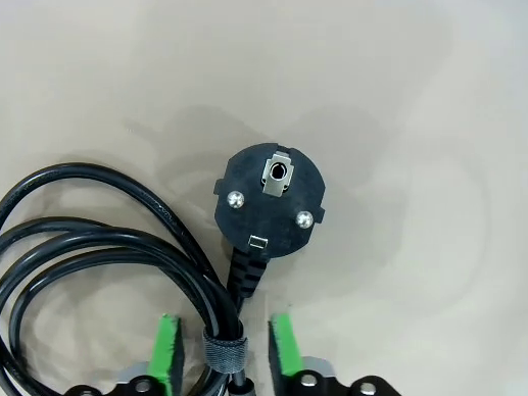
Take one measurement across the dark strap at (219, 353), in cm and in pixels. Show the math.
Physical span ≈ 1.6 cm
Edges: (205, 352), (245, 355)
Span in pixels = sqrt((245 - 205)^2 + (355 - 352)^2) = 40 px
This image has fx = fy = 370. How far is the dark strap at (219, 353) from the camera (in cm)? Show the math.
Depth = focal length * physical span / span in pixels = 370 * 1.6 / 40 = 14.8 cm
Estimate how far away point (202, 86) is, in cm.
12.8
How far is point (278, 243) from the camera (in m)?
0.12
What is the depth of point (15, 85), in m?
0.12
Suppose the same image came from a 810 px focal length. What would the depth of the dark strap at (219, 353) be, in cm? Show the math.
Depth = focal length * physical span / span in pixels = 810 * 1.6 / 40 = 32.4 cm
